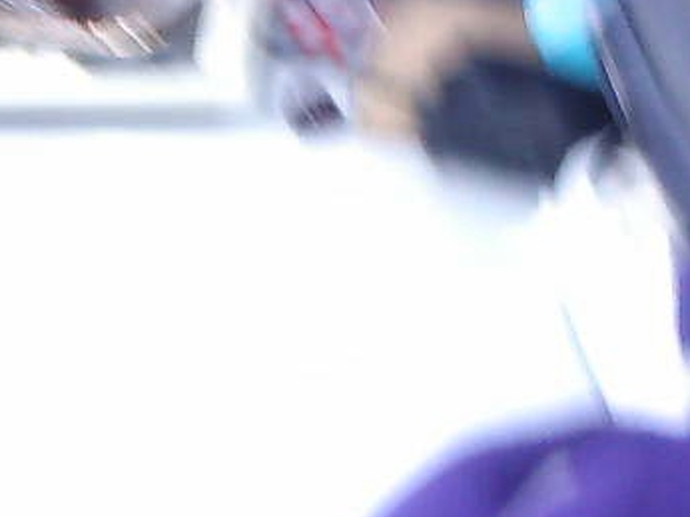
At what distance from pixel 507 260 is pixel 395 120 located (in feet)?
0.387

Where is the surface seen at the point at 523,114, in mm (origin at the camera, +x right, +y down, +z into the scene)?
(81, -65, 416)

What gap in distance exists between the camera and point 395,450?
302 mm

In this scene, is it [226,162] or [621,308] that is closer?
[621,308]

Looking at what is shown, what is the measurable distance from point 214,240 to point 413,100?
13.5 centimetres

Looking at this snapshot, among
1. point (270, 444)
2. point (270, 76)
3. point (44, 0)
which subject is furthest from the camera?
point (270, 76)

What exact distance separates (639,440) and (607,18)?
0.631ft

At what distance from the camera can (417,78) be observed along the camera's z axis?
0.480 m

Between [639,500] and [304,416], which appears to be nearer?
[639,500]

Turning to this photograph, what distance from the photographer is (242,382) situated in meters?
0.327

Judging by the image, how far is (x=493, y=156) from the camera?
1.407ft

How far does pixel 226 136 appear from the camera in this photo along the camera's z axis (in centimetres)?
47.9

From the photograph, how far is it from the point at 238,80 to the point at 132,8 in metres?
0.063

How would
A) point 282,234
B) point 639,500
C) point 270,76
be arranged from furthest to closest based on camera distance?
1. point 270,76
2. point 282,234
3. point 639,500

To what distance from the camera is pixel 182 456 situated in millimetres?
298

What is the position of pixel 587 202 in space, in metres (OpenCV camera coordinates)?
(0.093, -0.022, 0.353)

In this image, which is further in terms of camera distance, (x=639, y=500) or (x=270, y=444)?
(x=270, y=444)

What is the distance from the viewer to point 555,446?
0.878 feet

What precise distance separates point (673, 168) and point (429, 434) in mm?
119

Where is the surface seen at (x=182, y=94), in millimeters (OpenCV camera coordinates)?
(-84, -85, 465)

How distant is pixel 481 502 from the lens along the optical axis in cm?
26.1

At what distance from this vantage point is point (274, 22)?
0.540m

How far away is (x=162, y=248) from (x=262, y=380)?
97mm
